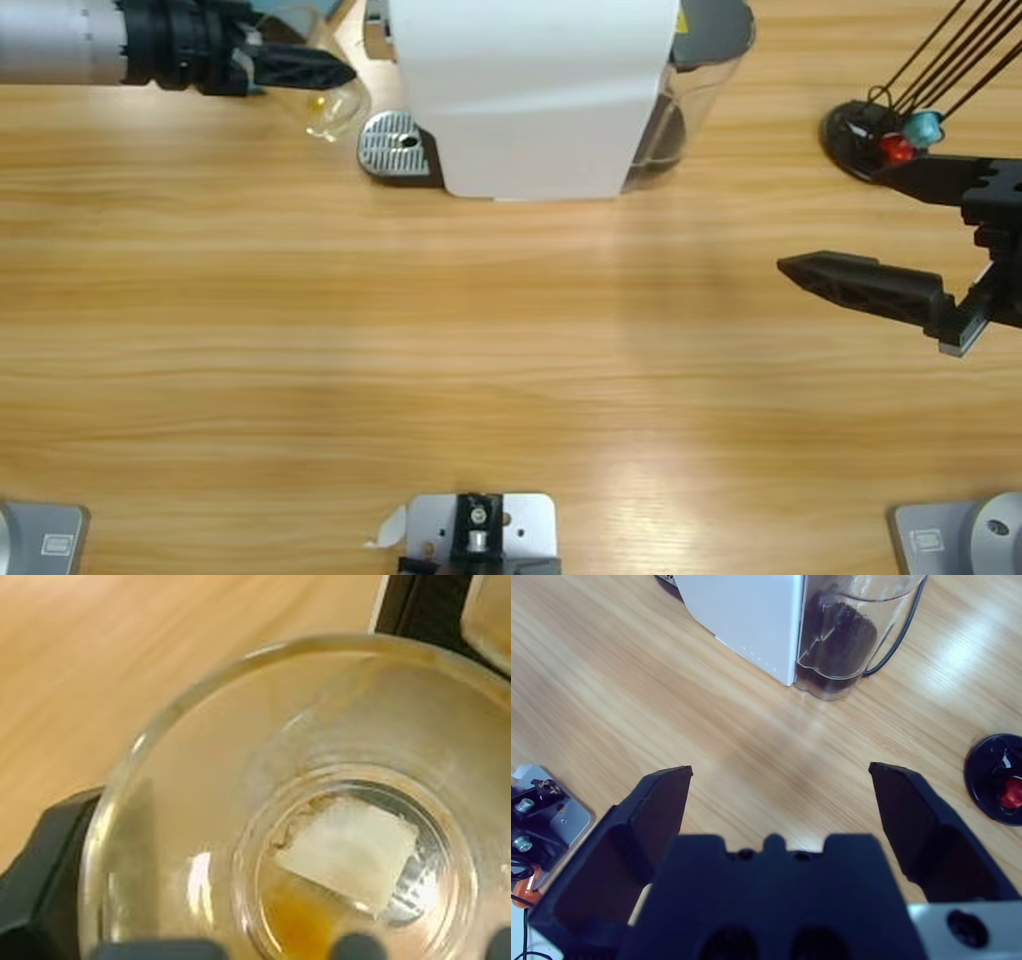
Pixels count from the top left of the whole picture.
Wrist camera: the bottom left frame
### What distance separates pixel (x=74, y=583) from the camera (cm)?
Maybe 28.1 cm.

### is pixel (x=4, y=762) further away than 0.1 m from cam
yes

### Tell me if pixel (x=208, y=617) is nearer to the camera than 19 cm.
no

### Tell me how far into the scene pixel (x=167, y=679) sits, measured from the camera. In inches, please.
I'd say 10.4 in.

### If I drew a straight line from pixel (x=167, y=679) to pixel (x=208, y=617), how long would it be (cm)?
~3.6 cm

